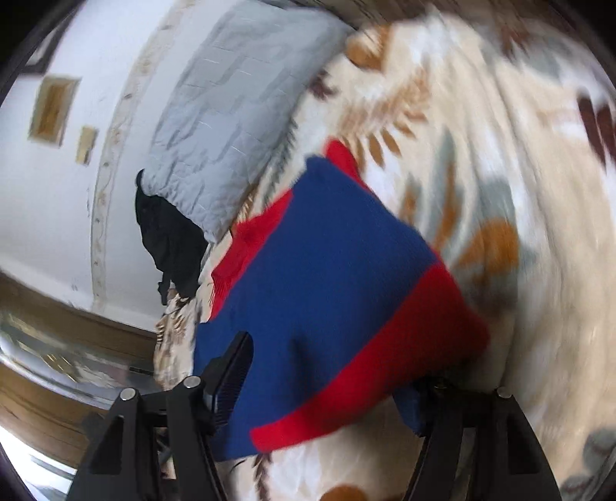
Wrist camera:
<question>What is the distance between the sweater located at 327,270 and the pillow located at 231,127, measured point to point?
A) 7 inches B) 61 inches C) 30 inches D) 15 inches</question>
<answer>D)</answer>
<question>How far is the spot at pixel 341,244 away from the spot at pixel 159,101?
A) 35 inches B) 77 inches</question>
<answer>A)</answer>
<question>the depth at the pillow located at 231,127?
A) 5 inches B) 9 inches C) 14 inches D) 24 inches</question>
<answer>C)</answer>
